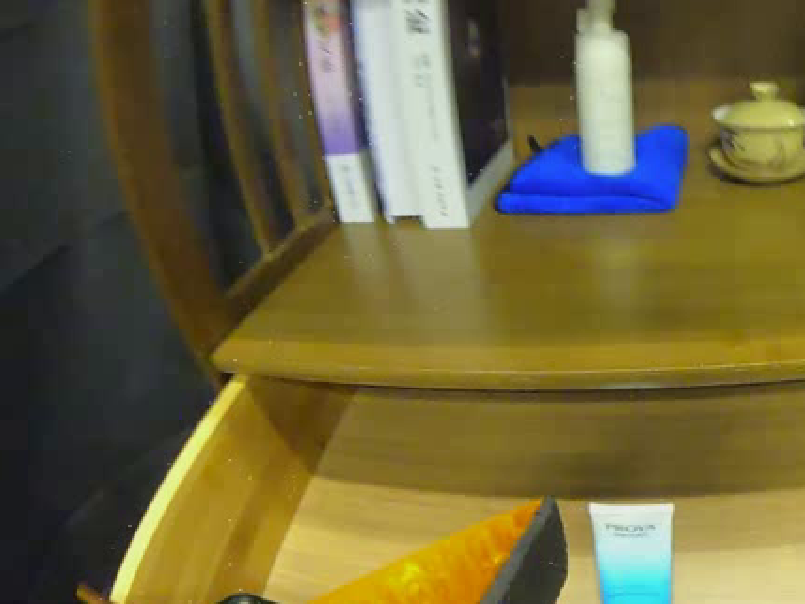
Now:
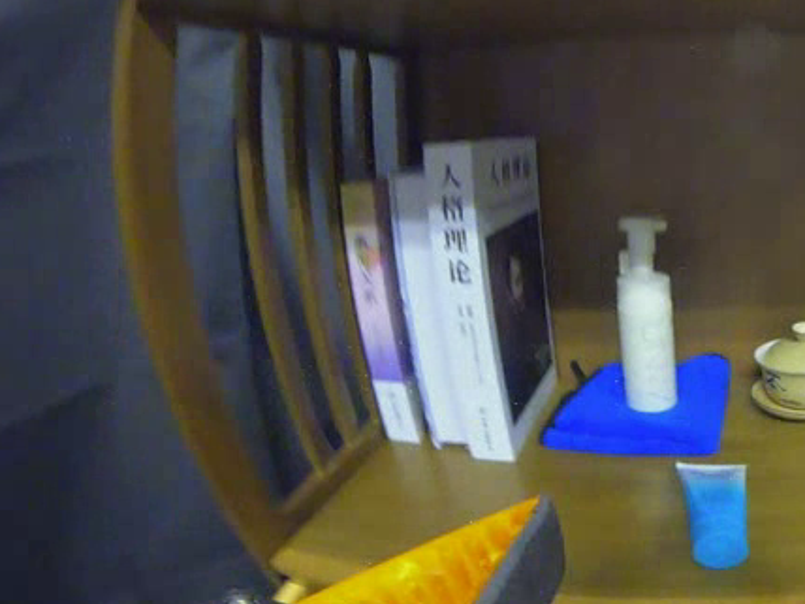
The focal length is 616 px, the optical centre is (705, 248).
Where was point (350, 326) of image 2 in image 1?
[306, 103]
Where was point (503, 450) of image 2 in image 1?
[457, 215]
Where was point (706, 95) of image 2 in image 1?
out of view
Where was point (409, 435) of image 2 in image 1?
[361, 213]
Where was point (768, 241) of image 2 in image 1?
[725, 22]
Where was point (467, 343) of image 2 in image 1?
[422, 96]
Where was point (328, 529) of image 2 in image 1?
[275, 311]
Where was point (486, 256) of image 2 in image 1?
[445, 9]
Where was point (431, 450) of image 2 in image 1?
[384, 226]
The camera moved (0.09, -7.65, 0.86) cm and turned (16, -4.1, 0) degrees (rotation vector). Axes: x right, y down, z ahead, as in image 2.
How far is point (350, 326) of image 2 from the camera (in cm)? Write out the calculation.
Same point in image 1: (306, 103)
Lens distortion: too large to triangulate
Estimated depth ≈ 40.8 cm
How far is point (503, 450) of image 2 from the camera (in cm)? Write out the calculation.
Same point in image 1: (457, 215)
Lens distortion: too large to triangulate
Estimated depth ≈ 42.3 cm
